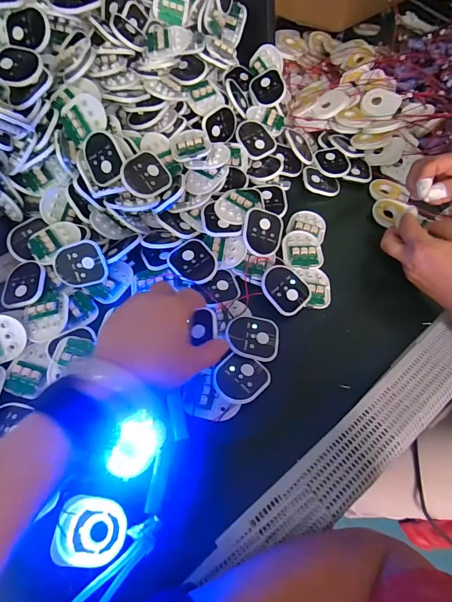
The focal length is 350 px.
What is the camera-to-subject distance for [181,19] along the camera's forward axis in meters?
0.508

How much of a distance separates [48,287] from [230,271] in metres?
0.209

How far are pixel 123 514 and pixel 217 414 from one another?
0.378 ft

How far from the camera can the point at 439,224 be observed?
0.404m

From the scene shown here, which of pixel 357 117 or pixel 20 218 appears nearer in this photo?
pixel 20 218

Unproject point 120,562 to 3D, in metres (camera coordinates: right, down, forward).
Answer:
(-0.083, 0.206, 0.278)

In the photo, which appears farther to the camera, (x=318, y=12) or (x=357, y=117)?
(x=318, y=12)

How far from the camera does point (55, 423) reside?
0.219 metres

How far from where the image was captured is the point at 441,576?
23.1 cm

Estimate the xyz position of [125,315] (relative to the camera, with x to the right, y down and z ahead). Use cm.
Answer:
(-8.0, 1.1, 28.0)

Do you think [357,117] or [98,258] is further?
[357,117]

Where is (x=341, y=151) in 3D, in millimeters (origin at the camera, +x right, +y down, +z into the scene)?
(175, -227, 537)

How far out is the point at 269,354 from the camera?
381 millimetres

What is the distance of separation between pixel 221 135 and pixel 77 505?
47.0 cm

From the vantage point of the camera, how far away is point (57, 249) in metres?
0.397

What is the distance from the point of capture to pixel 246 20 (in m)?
0.505

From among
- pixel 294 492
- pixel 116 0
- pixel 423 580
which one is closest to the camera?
pixel 423 580

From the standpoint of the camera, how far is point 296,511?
0.310 meters

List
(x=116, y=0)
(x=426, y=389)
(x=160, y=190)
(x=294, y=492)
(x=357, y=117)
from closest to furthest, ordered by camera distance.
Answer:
(x=294, y=492) → (x=426, y=389) → (x=160, y=190) → (x=116, y=0) → (x=357, y=117)

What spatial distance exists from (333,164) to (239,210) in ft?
0.642

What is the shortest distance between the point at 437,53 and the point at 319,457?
28.33 inches

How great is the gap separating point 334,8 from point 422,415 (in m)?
0.757

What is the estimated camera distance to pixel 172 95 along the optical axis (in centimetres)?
45.5
